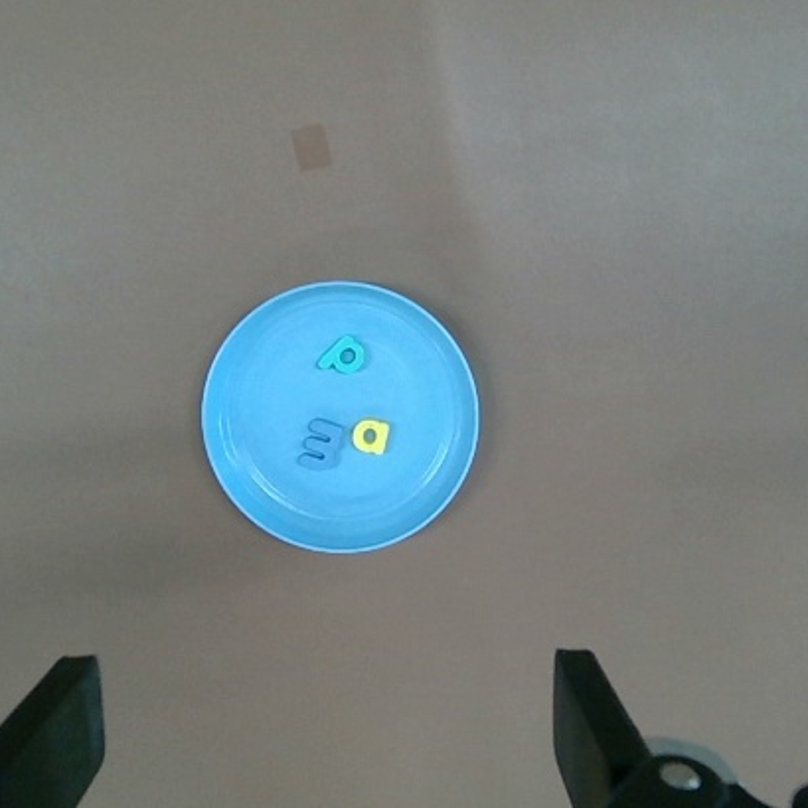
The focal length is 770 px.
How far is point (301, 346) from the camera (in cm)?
55.6
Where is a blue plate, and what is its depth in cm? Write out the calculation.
Location: (340, 400)
Edge pixels: (202, 417), (479, 417)
Size in the image = 479 − 202 = 277 px
Real size ≈ 19.8 cm
Distance = focal length × real size / size in the image = 770 × 19.8 / 277 = 55.0 cm
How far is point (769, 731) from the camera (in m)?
0.609
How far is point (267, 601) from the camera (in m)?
0.592
